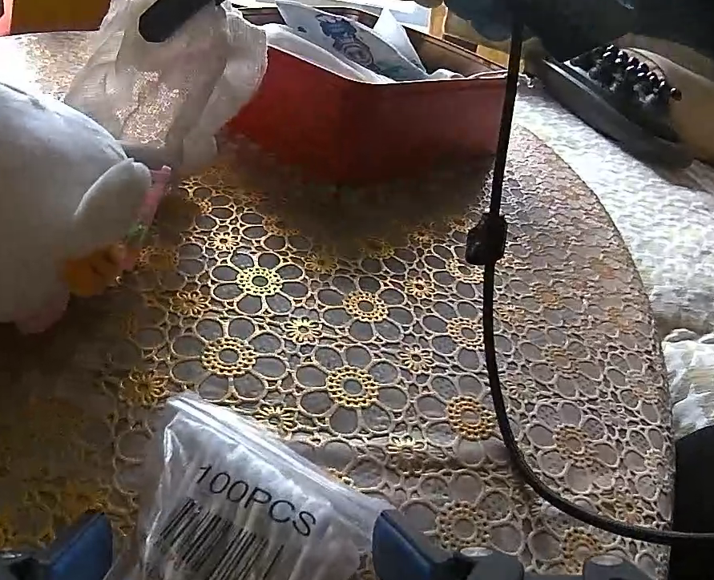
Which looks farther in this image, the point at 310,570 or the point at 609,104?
the point at 609,104

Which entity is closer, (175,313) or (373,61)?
(175,313)

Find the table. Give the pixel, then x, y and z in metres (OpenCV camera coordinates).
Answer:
(329, 292), at (-0.012, 0.001, 0.256)

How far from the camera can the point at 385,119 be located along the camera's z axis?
1.060ft

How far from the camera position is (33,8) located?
2.410 feet

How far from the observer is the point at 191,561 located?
0.129 meters

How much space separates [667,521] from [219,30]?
11.24 inches

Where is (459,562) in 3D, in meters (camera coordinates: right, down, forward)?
(0.020, 0.047, 0.097)

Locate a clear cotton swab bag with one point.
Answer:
(240, 533)

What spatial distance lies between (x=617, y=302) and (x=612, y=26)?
0.157 meters

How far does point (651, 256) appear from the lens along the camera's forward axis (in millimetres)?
509

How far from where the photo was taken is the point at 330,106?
1.034ft

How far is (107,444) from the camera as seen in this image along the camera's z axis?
0.170m

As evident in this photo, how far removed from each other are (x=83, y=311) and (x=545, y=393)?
0.615ft

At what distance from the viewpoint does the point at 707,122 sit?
82.0 cm

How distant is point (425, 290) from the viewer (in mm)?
274

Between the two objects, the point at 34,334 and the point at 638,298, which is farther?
the point at 638,298

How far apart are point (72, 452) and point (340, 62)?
290mm

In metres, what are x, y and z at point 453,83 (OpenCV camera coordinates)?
(0.062, -0.126, 0.351)

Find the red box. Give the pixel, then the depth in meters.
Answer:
(329, 121), 0.319 meters

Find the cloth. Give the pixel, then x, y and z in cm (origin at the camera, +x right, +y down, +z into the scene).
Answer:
(177, 78), at (-7.9, -10.1, 26.1)
